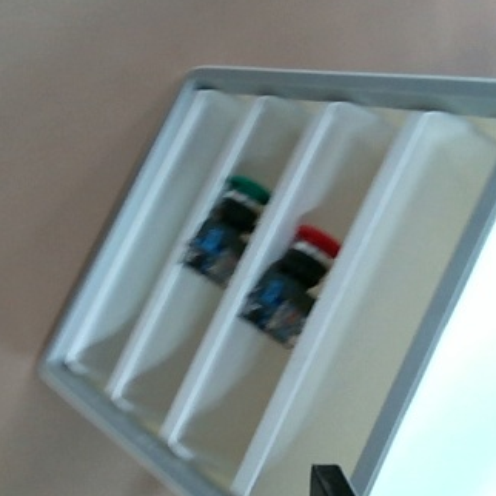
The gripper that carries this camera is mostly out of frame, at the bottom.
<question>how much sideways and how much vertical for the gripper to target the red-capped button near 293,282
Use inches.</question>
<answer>right 3.4; up 1.0</answer>
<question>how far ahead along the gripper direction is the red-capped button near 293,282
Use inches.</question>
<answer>8.9</answer>
